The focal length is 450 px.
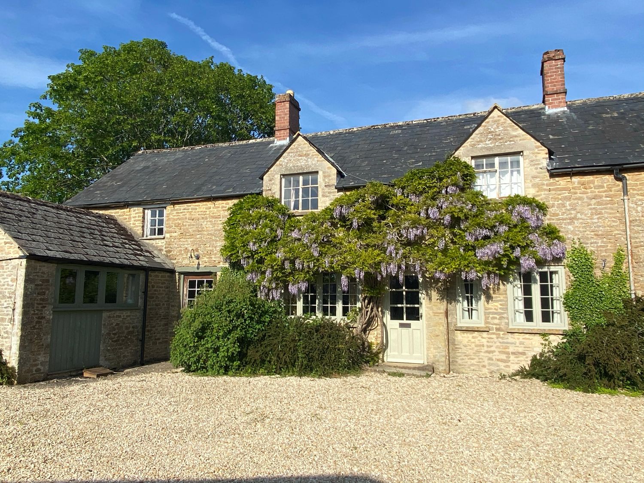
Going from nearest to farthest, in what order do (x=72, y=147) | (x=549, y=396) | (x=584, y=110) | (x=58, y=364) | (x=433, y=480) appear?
(x=433, y=480) → (x=549, y=396) → (x=58, y=364) → (x=584, y=110) → (x=72, y=147)

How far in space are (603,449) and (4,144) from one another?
2814cm

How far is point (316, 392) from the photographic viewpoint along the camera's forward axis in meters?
8.62

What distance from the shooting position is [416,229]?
10.5m

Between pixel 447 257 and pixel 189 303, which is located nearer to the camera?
pixel 447 257

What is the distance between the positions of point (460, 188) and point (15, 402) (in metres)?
10.00

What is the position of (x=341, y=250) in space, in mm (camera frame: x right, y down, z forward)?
(489, 210, 10961)

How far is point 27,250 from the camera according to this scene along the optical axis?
9.34 meters

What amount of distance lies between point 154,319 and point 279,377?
15.9 ft

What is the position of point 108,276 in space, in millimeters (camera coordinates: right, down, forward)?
(-5659, 923, 11883)

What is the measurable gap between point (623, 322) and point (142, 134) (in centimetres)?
2344

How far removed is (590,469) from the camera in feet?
16.6

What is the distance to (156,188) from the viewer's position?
14.7 metres

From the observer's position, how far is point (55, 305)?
32.9 feet

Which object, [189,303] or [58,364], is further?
[189,303]

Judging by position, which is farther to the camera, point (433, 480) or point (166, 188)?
point (166, 188)

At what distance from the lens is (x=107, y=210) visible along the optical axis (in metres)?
14.7

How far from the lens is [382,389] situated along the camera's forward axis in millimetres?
8859

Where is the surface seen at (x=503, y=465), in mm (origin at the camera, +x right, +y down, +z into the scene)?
(2070, 2558, 5109)

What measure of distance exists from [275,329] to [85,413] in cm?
450

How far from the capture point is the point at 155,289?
12969 mm

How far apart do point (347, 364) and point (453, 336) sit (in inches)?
104

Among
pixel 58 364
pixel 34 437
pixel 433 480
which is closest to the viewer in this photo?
pixel 433 480
